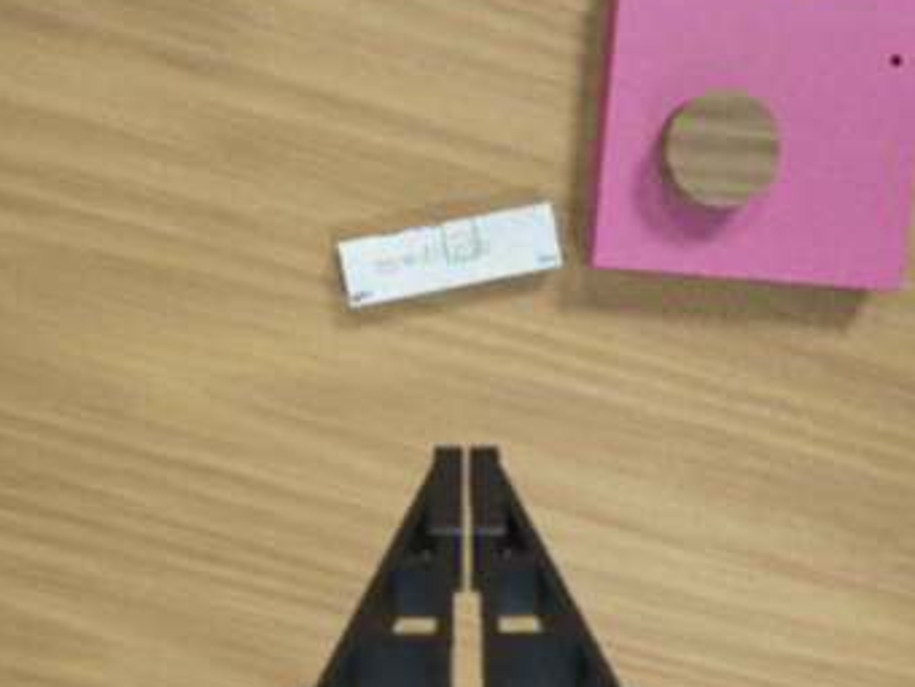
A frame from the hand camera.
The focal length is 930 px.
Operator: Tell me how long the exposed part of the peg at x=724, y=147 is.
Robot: 0.6 inches.
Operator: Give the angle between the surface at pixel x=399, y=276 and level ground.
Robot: 0 degrees.
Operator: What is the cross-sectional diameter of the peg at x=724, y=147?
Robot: 1.4 inches.
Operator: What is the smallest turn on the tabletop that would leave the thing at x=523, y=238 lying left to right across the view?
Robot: 11 degrees.
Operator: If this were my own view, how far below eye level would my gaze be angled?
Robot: 83 degrees.
